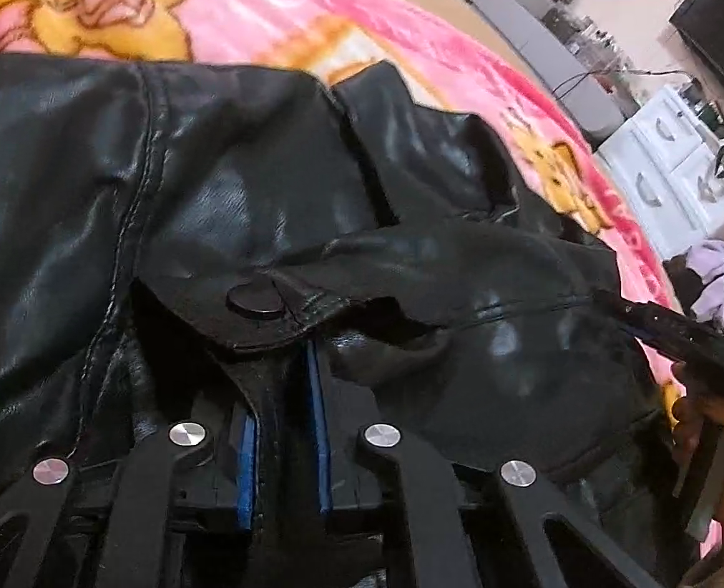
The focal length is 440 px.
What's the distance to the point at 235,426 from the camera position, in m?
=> about 0.088 metres
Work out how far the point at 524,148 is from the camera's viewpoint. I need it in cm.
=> about 49.3 centimetres
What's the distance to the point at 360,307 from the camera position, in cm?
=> about 14.4 centimetres
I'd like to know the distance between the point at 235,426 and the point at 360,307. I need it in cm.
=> about 6.6 centimetres
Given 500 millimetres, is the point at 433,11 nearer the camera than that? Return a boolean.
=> false
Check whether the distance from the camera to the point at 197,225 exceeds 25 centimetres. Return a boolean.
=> false
